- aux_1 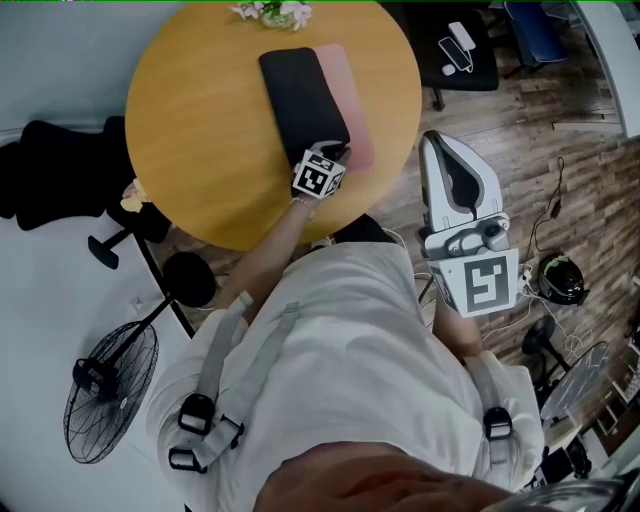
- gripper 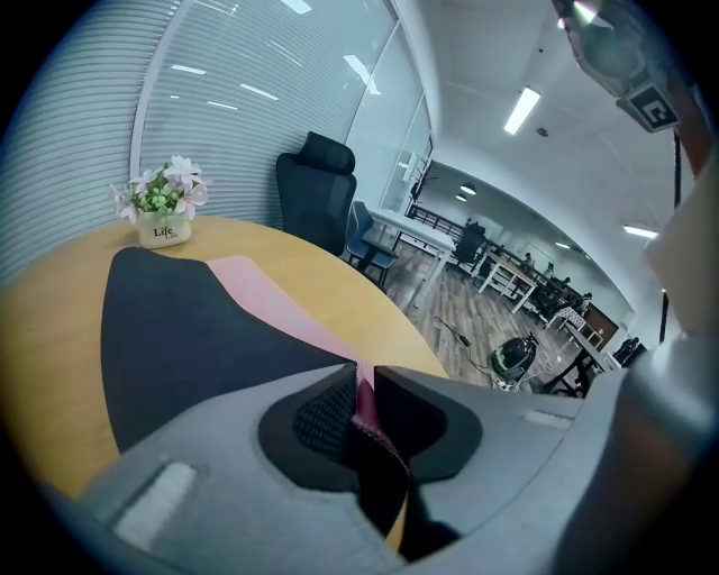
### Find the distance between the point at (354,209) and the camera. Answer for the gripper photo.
Approximately 1.36 metres

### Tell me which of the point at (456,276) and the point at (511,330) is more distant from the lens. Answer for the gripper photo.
The point at (456,276)

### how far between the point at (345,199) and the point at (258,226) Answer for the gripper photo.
Approximately 0.69 metres

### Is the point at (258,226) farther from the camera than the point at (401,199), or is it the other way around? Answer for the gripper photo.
The point at (401,199)

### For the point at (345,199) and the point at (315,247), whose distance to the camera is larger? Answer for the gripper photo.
The point at (345,199)

